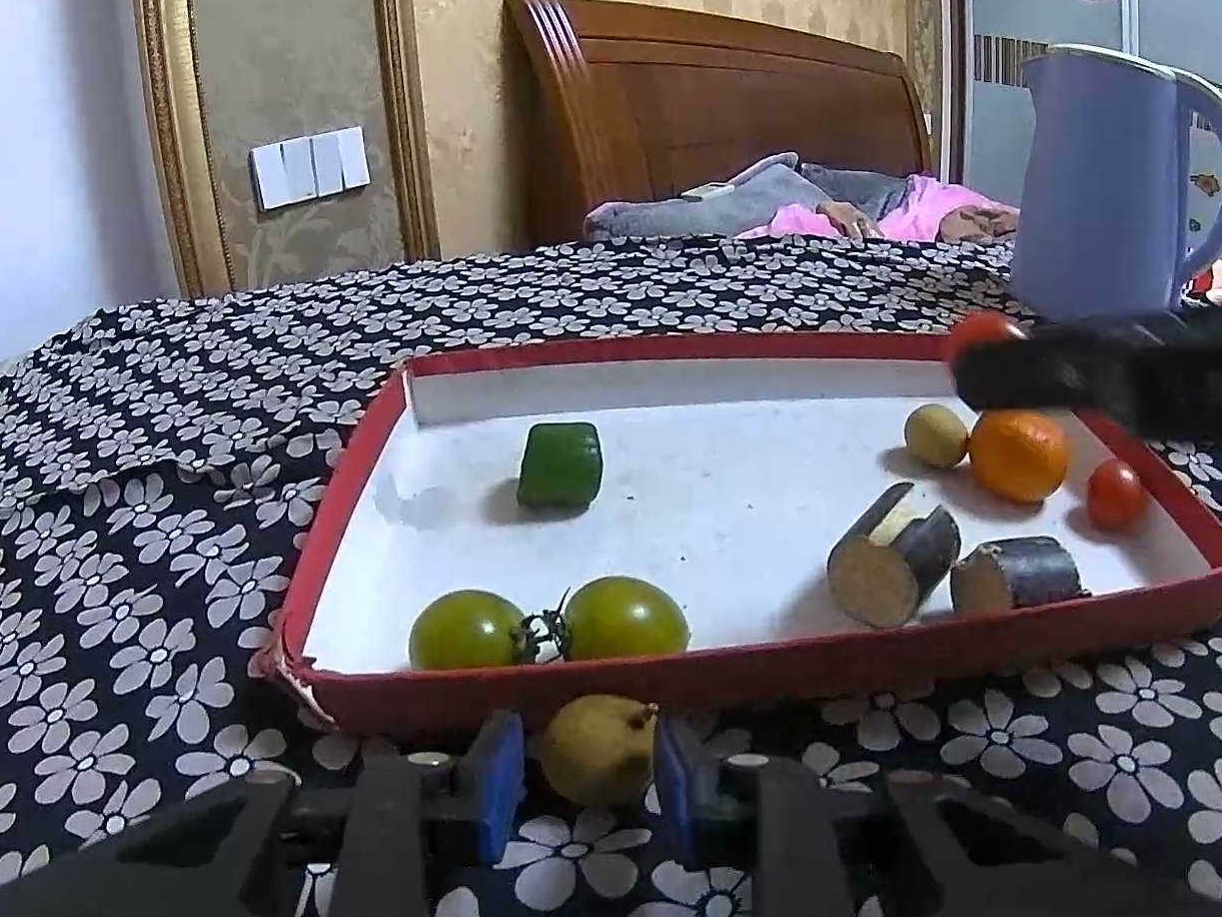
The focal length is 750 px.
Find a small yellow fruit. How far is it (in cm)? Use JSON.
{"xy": [934, 432], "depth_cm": 28.3}
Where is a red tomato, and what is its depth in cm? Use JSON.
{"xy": [1117, 497], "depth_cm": 24.6}
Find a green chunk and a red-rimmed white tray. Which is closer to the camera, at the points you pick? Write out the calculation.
Green chunk: at (561, 469), depth ~ 27.1 cm
Red-rimmed white tray: at (745, 450), depth ~ 31.0 cm
Compare the depths: 27.1 < 31.0
Closer to the camera: green chunk
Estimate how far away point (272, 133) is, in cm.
81.2
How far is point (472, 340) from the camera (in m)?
0.453
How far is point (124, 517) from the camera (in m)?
0.300
